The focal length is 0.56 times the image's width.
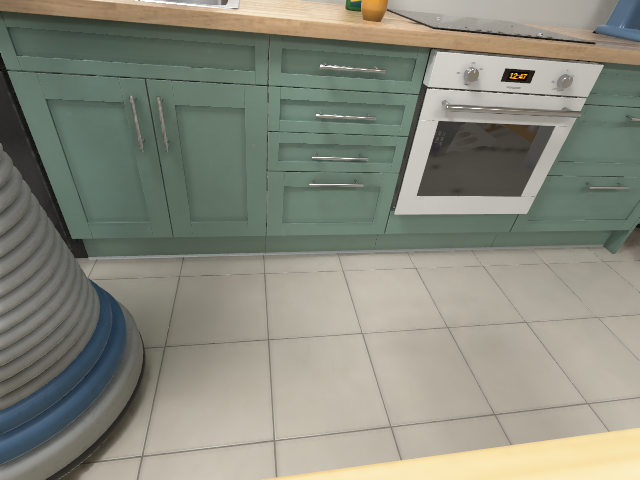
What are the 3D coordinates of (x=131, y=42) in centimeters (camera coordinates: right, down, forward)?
(-51.6, -54.1, 100.1)

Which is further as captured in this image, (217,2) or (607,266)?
(607,266)

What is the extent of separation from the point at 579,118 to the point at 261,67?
1.172m

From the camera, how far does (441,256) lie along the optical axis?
1.719 meters

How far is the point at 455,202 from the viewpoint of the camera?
145.5 cm

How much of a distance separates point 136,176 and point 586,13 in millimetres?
2083

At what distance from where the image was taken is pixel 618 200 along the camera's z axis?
1.661m

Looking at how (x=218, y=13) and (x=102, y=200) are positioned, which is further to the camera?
(x=102, y=200)

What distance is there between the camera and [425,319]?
1392mm

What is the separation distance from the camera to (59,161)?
3.795 ft

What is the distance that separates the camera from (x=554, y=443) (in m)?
0.138

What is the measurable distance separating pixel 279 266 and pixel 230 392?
58.4cm

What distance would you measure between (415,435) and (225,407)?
546 mm

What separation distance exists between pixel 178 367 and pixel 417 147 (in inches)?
42.11

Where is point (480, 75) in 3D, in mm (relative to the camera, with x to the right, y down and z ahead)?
(509, -521, 1159)

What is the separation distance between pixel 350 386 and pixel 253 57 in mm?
1034

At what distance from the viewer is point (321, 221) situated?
147.0 centimetres

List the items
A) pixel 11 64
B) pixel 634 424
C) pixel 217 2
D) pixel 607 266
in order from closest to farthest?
1. pixel 11 64
2. pixel 634 424
3. pixel 217 2
4. pixel 607 266

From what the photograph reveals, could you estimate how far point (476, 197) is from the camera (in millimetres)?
1457

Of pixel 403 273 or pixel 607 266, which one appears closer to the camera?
pixel 403 273

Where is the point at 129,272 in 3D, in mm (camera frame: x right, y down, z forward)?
(-748, 128, 1437)

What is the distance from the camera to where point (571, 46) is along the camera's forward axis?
1151mm

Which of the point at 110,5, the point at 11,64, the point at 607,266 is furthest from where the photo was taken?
the point at 607,266
